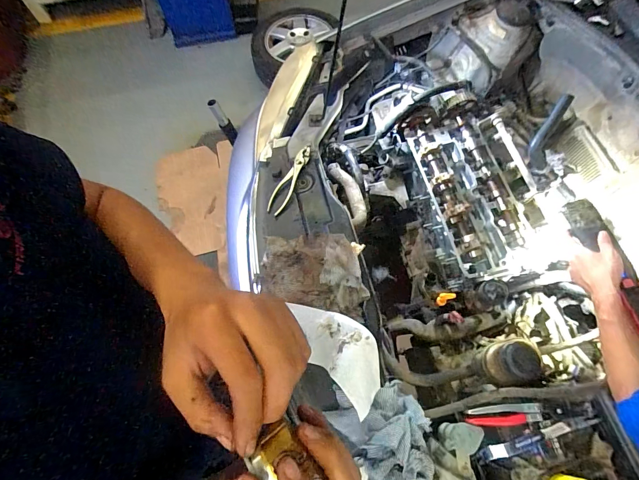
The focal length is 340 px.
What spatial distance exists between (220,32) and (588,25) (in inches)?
80.70

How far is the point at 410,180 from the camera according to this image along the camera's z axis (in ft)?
3.488

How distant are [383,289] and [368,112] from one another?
0.658 meters

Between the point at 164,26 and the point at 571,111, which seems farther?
the point at 164,26

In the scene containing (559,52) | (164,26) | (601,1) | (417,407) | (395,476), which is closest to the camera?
(395,476)

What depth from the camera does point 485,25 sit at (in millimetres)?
991

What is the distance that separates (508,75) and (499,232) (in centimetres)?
53.7

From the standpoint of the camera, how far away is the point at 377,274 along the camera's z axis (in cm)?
135.0

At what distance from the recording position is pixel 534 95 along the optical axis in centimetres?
112.0

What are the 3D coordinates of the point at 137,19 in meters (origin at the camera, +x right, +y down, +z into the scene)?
(-1.162, -1.404, 2.187)

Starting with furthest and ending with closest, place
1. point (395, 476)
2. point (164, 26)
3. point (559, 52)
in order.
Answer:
1. point (164, 26)
2. point (559, 52)
3. point (395, 476)

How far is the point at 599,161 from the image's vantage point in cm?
97.0

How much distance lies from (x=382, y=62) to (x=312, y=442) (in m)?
1.109

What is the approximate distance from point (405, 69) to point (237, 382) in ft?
3.519

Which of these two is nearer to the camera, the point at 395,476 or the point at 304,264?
the point at 395,476

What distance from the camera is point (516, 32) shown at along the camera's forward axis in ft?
3.133

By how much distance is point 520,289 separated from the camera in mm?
876

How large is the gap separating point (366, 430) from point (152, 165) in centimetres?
194.8

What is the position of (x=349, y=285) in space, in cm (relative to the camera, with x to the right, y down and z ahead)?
(6.5, 9.8, 74.6)

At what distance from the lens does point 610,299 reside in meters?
0.627

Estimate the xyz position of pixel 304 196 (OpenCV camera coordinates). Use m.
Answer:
(-0.038, -0.111, 0.867)

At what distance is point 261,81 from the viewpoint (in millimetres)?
1997

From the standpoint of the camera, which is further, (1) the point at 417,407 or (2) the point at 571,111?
(2) the point at 571,111
